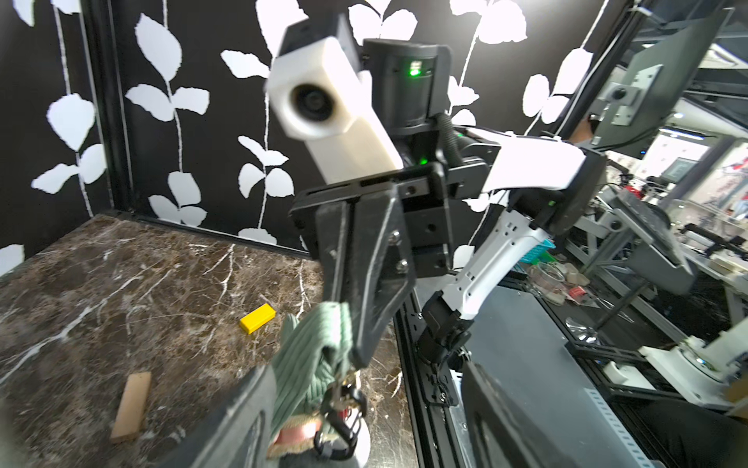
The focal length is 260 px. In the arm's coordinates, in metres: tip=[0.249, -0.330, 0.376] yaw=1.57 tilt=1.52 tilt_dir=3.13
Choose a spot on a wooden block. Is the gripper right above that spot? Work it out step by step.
Wooden block: at (126, 429)
Going straight down, the gripper lands: below the image
Offset right in the image: about -0.217 m
Offset up in the image: about 0.107 m
Image right, in the arm's axes = (cos(yaw), sin(yaw)) = (cos(1.57), sin(1.57)) = (0.001, 1.000)
Image up, in the arm's axes = (-sin(yaw), cos(yaw)) = (-1.000, 0.001)
Move = offset right * image right + offset up * image up = -0.217 * (0.001, 1.000) + 0.107 * (-1.000, 0.001) = (-0.107, -0.217) m
New position = tip + move = (0.249, -0.330) + (-0.107, -0.217) = (0.142, -0.547) m
Length of the move = sqrt((-0.107)^2 + (-0.217)^2) = 0.242 m
Lined up (within 0.02 m)? 0.242 >= 0.02, so no
